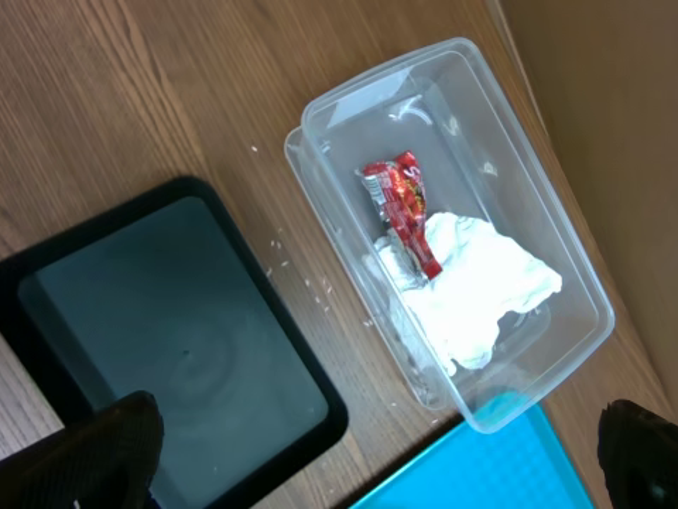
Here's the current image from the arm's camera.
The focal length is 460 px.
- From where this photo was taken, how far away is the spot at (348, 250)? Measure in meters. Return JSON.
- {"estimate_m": 0.466}
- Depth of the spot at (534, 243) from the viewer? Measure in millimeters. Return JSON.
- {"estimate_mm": 471}
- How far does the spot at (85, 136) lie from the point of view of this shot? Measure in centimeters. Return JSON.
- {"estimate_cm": 42.3}
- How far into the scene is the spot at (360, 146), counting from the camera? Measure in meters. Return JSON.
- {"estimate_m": 0.478}
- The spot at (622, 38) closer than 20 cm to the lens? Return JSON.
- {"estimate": false}
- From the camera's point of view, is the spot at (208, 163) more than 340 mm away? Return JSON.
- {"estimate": true}
